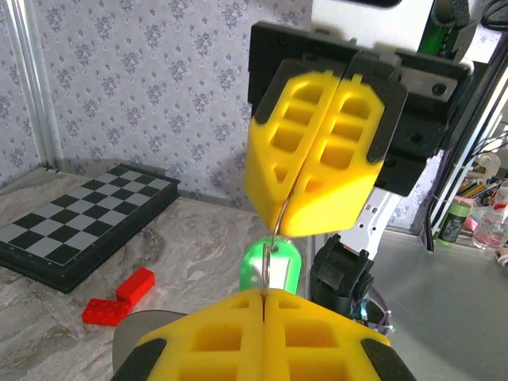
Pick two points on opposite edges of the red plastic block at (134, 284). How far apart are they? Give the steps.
Real size ≈ 3.6 cm
Opposite edges: (128, 278), (144, 294)
Apparent size = √((144 - 128)² + (294 - 278)²) = 23 px
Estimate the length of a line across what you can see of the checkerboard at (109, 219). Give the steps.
Real size ≈ 36.2 cm
Opposite edges: (16, 270), (178, 183)
Apparent size = √((178 - 16)² + (270 - 183)²) = 184 px
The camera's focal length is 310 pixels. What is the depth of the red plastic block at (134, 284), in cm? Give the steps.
Depth = focal length × real size / apparent size = 310 × 3.6 / 23 = 48.5 cm
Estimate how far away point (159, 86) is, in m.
0.739
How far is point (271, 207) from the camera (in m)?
0.106
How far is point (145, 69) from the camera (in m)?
0.724
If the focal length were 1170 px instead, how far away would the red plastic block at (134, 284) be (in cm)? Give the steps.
Depth = focal length × real size / apparent size = 1170 × 3.6 / 23 = 183.1 cm
